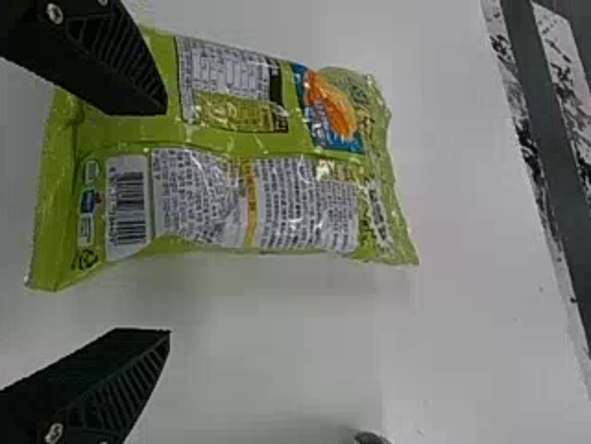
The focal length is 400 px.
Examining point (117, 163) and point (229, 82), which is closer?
point (117, 163)

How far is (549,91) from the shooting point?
6.853 ft

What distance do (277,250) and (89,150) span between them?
0.11 meters

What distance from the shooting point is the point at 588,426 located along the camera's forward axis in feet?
1.22

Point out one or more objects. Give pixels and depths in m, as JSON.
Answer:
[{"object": "boxed table", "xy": [228, 74], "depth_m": 0.239}, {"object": "barcode", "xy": [126, 204], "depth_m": 0.200}, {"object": "green snack bag", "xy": [224, 167], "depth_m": 0.221}]

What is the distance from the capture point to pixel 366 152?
0.28 metres

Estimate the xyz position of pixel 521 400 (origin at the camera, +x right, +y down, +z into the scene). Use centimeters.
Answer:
(19.9, 15.7, 34.1)

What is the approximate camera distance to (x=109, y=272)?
230mm

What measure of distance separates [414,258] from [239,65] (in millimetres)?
180

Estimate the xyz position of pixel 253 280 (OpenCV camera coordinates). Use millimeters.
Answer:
(-27, 38, 266)

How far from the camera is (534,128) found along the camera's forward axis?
1.91 metres

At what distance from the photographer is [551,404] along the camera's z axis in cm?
35.6

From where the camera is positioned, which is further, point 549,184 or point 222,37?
point 549,184

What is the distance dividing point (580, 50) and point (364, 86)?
2905 mm

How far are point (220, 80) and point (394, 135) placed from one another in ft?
0.61

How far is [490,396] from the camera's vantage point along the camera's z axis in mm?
327

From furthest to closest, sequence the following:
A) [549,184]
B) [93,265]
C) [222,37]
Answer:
[549,184] → [222,37] → [93,265]

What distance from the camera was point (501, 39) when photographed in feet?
6.60
